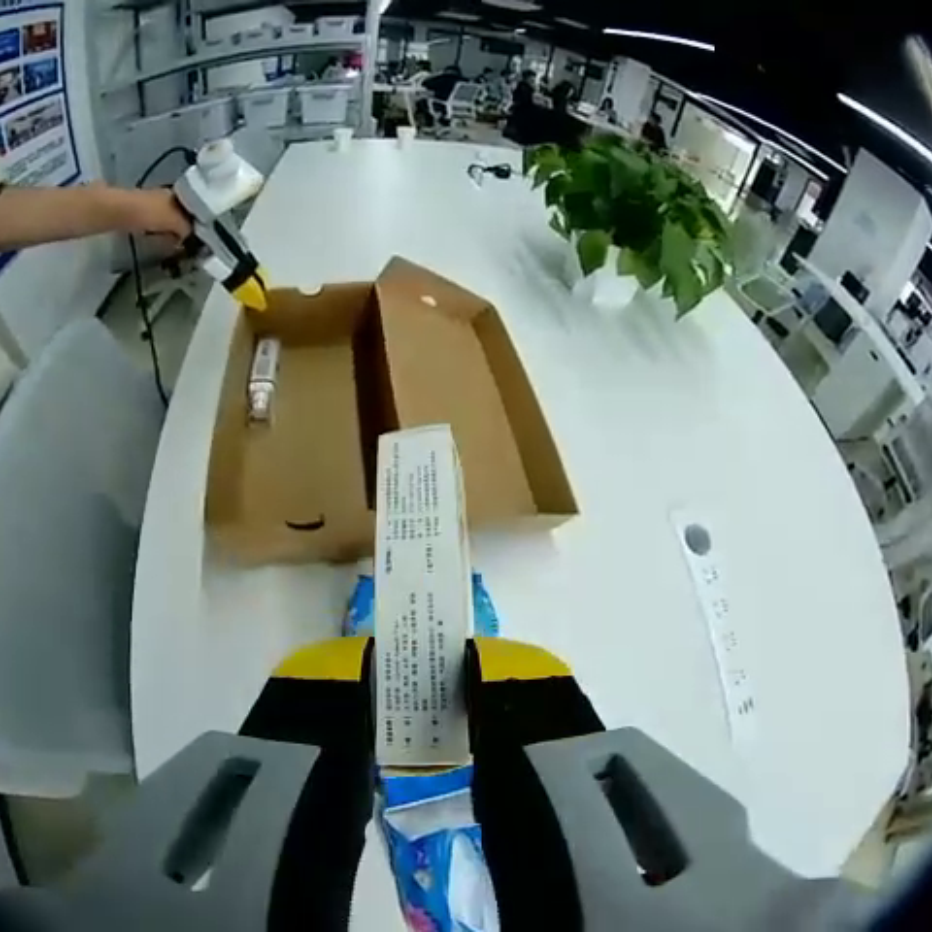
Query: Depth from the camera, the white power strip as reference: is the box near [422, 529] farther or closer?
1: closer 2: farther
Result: 1
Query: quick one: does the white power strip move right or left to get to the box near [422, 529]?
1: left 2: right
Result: 1
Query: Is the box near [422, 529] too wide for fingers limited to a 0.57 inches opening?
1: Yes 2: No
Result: 1
